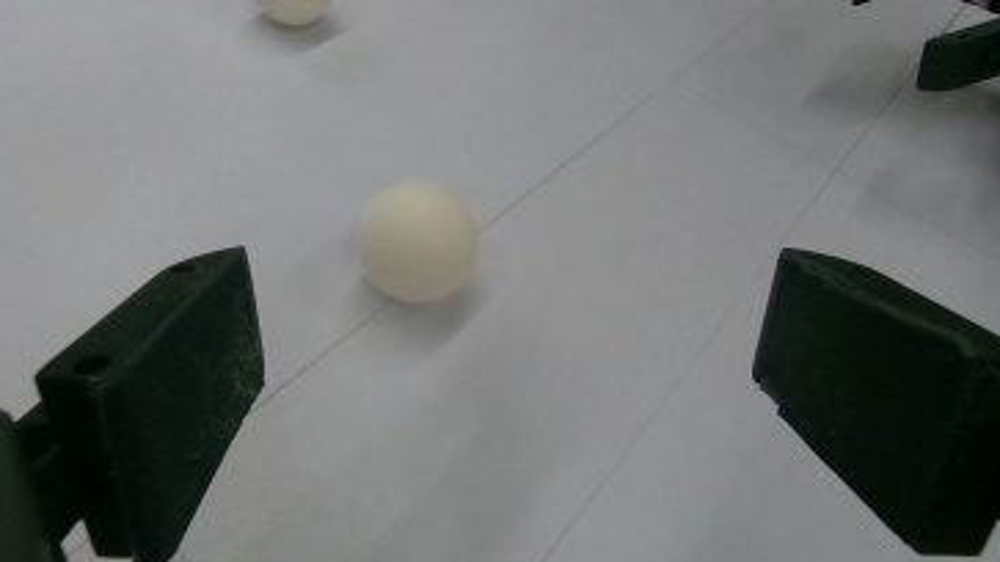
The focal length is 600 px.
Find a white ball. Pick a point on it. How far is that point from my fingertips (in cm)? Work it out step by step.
Where the fingertips would meet: at (497, 304), depth ≈ 10.8 cm
White ball: at (420, 230), depth ≈ 18.1 cm
Forward = object depth - fingertip depth = 18.1 - 10.8 = 7.3 cm
Right of the fingertips ≈ -2.0 cm
Down from the fingertips ≈ -2.6 cm
Straight-line distance = √(forward² + right² + down²) = √(7.3² + (-2.0)² + (-2.6)²) = 8.0 cm
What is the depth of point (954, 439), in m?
0.066
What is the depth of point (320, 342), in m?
0.195
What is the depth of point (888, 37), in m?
0.372
